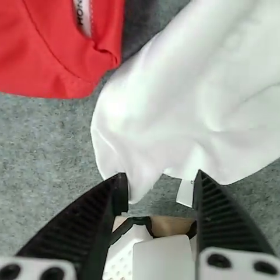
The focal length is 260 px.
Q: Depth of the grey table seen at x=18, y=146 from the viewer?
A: 18 centimetres
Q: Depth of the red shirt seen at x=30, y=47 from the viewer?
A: 12 centimetres
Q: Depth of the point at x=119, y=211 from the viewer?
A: 12 centimetres
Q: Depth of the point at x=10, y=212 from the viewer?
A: 21 centimetres
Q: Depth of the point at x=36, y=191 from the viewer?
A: 20 centimetres
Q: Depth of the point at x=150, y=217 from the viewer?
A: 22 centimetres
